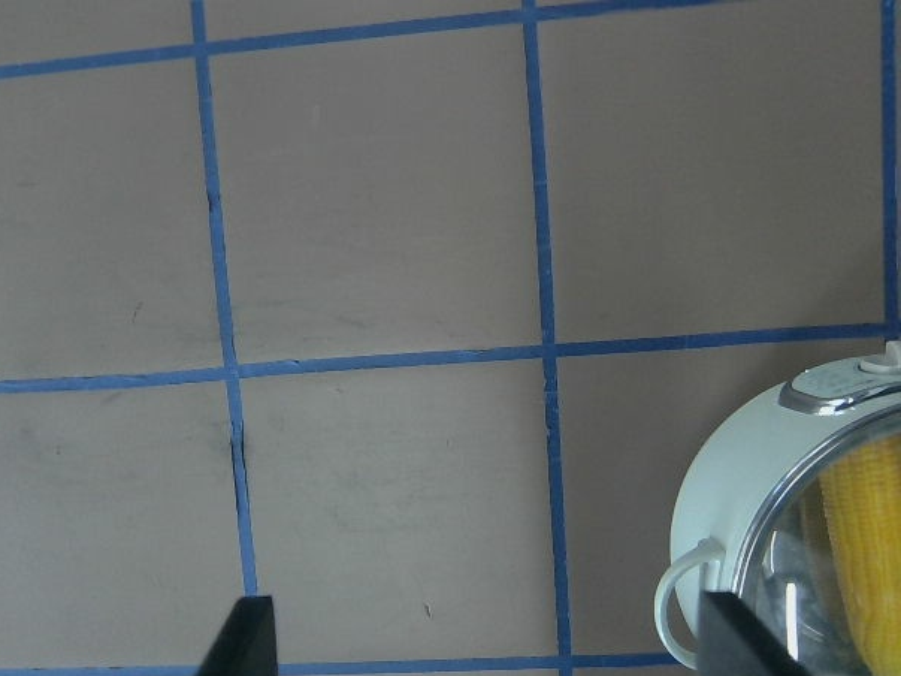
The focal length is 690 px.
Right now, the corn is 13.8 inches from the gripper tips.
